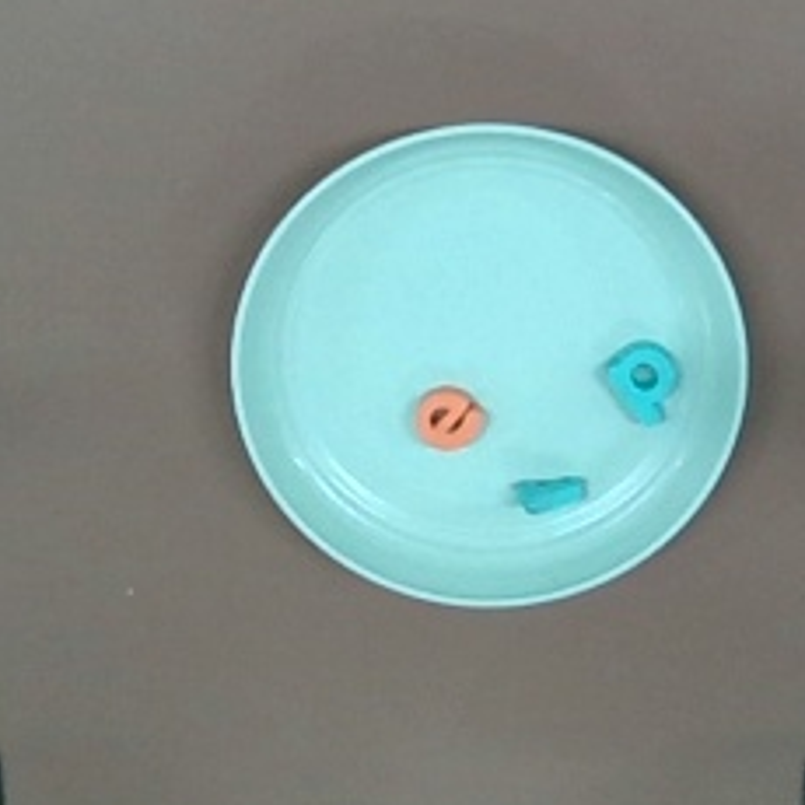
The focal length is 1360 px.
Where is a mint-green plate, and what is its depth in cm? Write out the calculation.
Pixel: (477, 257)
Endpoints: (232, 365), (747, 365)
Apparent size = 747 - 232 = 515 px
Real size: about 19.9 cm
Distance = focal length * real size / apparent size = 1360 * 19.9 / 515 = 52.6 cm
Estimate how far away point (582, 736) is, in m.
0.600
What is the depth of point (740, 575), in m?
0.576
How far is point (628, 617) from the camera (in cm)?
58.2
